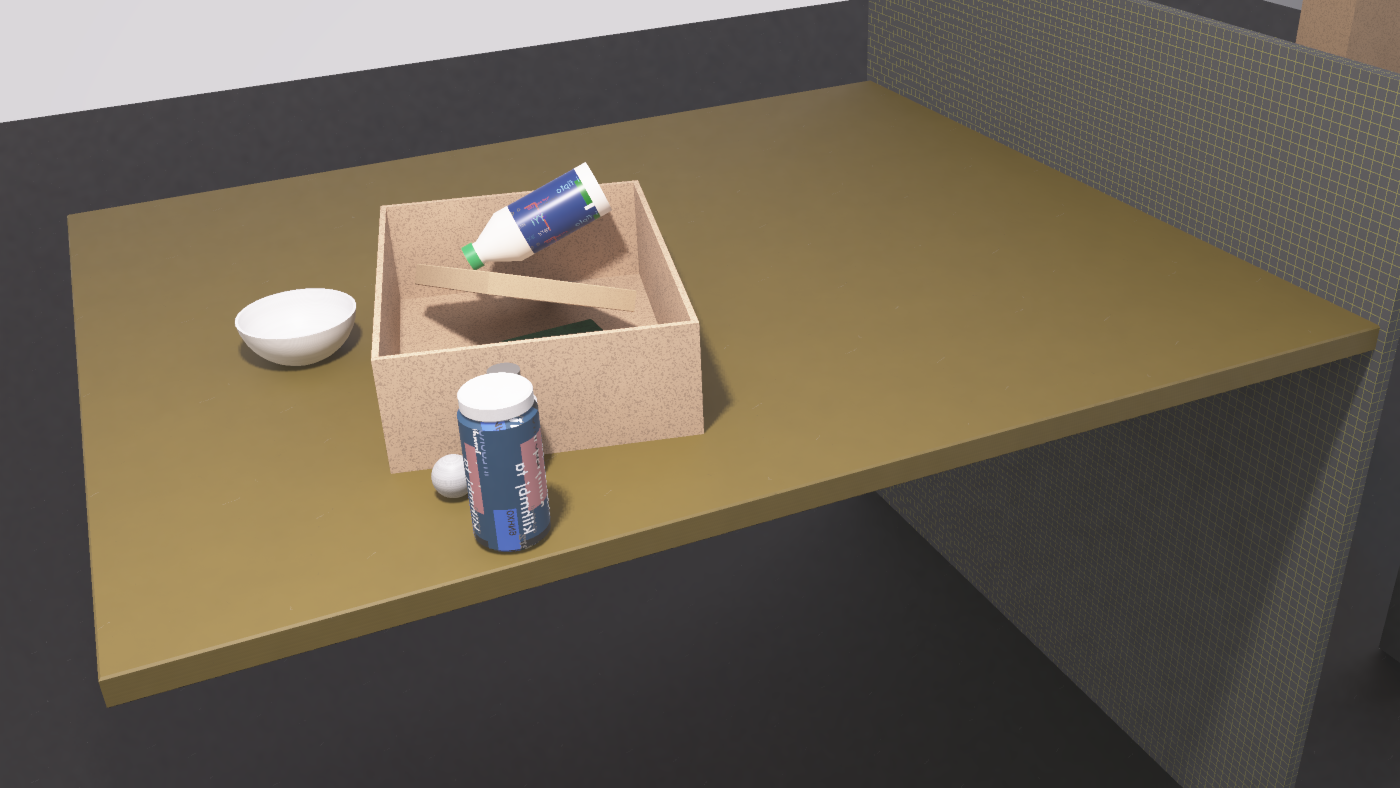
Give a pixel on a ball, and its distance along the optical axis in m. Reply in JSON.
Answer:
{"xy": [450, 476], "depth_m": 1.215}

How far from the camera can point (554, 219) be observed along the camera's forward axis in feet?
4.974

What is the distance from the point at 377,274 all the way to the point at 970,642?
1308 mm

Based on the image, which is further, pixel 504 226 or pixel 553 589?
pixel 553 589

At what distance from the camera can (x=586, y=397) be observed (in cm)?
128.0

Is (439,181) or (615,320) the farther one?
(439,181)

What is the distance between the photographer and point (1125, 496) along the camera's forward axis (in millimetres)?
1954

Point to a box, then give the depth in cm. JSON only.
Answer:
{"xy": [525, 287], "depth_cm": 136.6}

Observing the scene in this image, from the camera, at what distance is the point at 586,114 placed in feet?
16.352

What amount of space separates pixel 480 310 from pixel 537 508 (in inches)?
19.36

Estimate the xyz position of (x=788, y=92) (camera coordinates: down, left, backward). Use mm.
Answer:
(-1137, -334, -5129)

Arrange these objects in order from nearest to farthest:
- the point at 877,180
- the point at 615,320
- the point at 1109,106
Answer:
1. the point at 615,320
2. the point at 1109,106
3. the point at 877,180

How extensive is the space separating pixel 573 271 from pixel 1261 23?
5.018m

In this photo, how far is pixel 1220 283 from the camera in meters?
1.579

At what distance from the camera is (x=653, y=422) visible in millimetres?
1306

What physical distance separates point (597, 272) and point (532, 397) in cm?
55.5

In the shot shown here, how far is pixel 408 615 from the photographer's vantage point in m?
1.124

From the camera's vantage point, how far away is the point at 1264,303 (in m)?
1.528

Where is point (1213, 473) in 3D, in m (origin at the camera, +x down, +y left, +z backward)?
(0.103, -0.668, -1.769)
